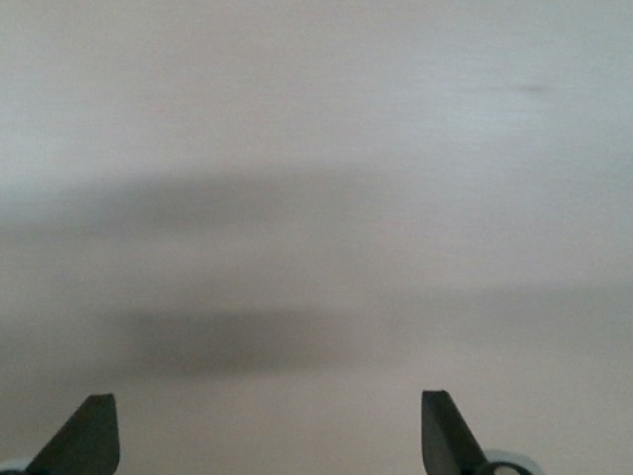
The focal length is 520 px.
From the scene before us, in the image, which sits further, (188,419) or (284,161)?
(188,419)

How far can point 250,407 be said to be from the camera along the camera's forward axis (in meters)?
0.300

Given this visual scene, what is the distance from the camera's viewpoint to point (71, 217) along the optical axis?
0.936 ft

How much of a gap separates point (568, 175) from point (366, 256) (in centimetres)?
11.2

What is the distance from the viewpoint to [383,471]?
11.90 inches

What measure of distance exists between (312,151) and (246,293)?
8.6cm

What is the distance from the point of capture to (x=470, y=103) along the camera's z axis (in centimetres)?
26.4

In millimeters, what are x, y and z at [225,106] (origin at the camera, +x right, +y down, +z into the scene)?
(-48, -70, 271)

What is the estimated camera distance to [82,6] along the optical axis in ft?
0.870

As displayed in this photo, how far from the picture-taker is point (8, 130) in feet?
0.911

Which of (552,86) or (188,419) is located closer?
(552,86)

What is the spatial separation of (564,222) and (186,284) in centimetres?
20.5

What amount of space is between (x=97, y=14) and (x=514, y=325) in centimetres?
27.9

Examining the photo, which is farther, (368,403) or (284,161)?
(368,403)

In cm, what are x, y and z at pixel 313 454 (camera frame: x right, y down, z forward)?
(-0.2, 12.4, 30.2)

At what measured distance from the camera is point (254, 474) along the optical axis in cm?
30.7

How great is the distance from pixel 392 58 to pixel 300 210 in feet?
0.303

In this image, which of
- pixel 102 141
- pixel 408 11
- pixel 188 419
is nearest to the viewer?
pixel 408 11

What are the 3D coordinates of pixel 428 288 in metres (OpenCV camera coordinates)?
(0.060, 0.027, 0.282)

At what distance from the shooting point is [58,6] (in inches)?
10.46

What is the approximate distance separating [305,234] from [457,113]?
10.1 centimetres

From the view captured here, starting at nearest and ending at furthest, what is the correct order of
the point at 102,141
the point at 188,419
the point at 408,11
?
1. the point at 408,11
2. the point at 102,141
3. the point at 188,419

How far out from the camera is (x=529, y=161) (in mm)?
267
